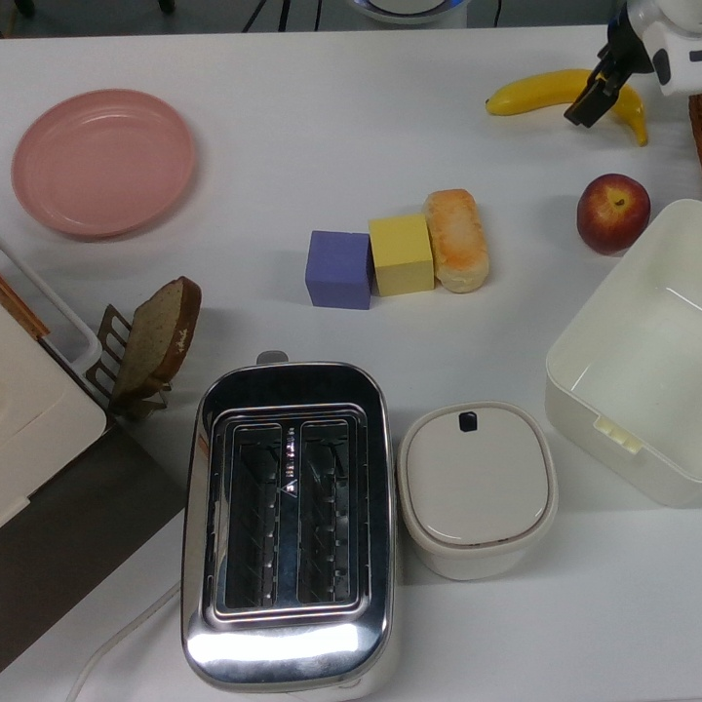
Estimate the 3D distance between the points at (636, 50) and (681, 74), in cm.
7.2
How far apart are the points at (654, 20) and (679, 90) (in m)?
0.068
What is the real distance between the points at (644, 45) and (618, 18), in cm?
4.5
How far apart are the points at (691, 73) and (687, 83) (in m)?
0.010
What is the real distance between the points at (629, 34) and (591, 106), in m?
0.089
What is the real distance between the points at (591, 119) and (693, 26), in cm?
16.8
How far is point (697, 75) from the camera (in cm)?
83.5
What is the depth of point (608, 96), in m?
0.912
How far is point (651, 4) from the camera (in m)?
0.815
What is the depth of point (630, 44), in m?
0.875
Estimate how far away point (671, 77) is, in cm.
83.2
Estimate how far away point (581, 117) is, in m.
0.955
